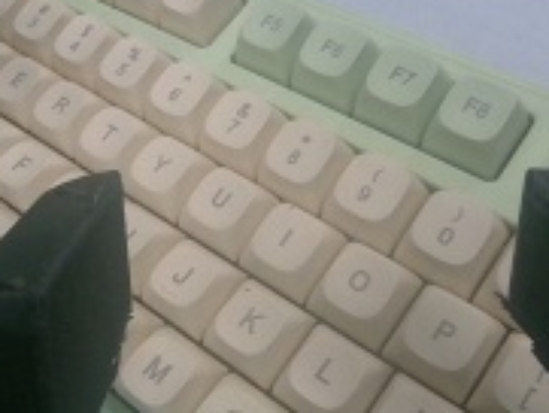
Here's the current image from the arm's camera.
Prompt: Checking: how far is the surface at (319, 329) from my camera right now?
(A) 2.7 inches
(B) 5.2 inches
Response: B

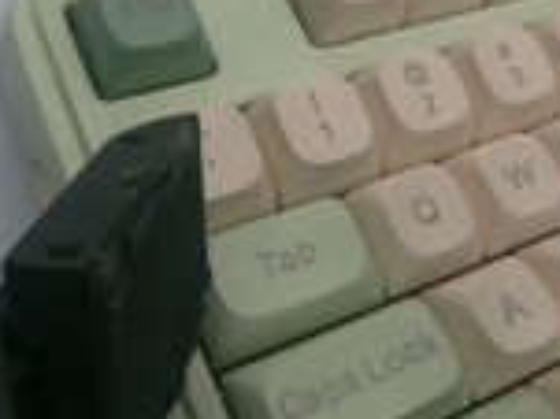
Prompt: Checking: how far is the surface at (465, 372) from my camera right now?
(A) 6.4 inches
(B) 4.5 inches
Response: B

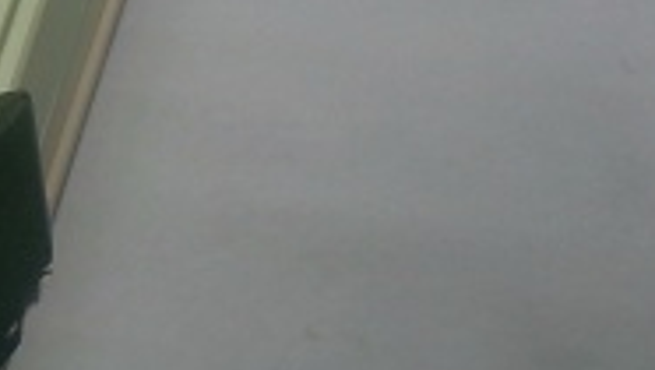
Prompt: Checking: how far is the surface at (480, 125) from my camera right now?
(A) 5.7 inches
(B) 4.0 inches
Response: A

